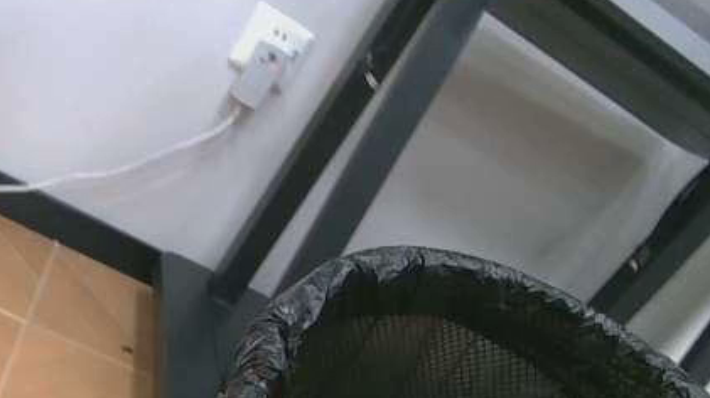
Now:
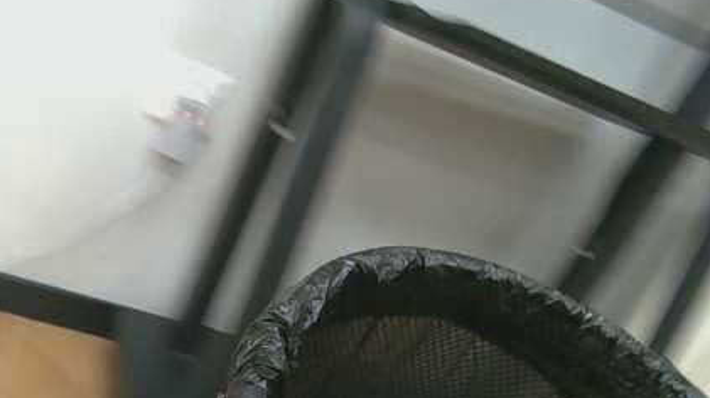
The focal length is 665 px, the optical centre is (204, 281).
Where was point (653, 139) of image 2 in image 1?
[709, 162]
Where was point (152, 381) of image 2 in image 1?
[193, 317]
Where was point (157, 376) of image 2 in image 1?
[198, 314]
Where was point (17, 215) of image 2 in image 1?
[79, 138]
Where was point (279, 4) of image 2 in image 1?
out of view
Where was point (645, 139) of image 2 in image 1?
[707, 162]
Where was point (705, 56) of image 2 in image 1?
out of view
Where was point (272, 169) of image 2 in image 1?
[349, 123]
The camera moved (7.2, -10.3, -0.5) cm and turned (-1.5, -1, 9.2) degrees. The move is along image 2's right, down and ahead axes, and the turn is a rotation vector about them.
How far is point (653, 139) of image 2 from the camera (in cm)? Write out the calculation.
In image 1: (709, 162)
Lens distortion: too large to triangulate
Depth ≈ 87.1 cm
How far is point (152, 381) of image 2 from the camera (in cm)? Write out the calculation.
In image 1: (193, 317)
Lens distortion: small
With the camera's turn undone = (193, 317) rotated by (1.5, 1, -9.2) degrees = (209, 300)
Parallax in y = 300 - 381 = -81 px
Pixels from centre = 300 - 281 = 19 px
Depth = (focal length * move down - pixels from centre * move ahead) / parallax = (665 * (-10.3) - 19 * (-0.5)) / (-81) = (-6849.5 - (-9.5)) / (-81) = -6840 / (-81) = 84.4 cm
